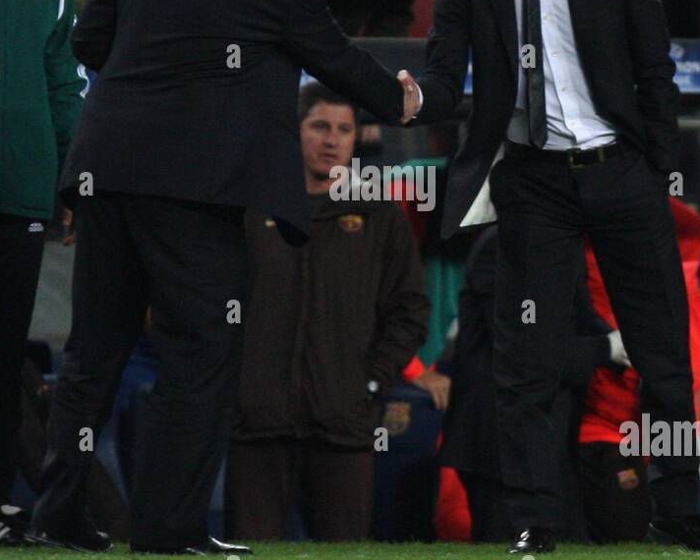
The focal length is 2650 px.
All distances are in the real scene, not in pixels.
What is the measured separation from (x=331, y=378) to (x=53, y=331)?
200 cm

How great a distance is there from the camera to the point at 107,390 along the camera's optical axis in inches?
293

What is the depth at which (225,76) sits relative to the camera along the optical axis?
7277mm

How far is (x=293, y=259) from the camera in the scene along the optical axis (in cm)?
930

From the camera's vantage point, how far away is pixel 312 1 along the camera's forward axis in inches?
289

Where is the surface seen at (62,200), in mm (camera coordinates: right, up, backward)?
(-810, 223, -7472)

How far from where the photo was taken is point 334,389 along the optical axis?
9.12 m

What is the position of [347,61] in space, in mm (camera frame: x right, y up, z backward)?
(-7, 615, -7440)

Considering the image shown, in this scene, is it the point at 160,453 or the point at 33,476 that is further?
the point at 33,476

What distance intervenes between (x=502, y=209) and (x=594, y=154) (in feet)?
1.03

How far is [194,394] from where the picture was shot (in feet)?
23.6

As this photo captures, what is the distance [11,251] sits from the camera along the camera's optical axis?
26.1 feet

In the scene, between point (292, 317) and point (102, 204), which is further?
point (292, 317)

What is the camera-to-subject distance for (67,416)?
24.3ft

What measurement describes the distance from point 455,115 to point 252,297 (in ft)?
5.06

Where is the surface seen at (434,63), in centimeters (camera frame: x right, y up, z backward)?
(25, 64, -785)

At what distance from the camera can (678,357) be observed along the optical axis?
7.75 m

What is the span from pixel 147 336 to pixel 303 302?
3.29 ft

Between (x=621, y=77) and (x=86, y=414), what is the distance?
184 centimetres

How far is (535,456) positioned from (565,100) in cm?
104
